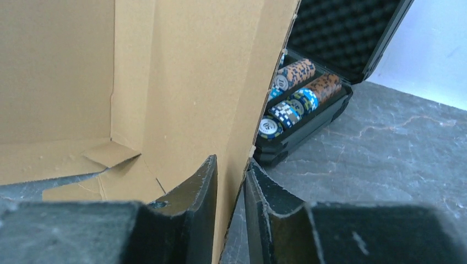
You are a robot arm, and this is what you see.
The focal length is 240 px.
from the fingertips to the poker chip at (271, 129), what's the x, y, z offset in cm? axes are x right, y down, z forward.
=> (5.4, -2.1, 16.5)
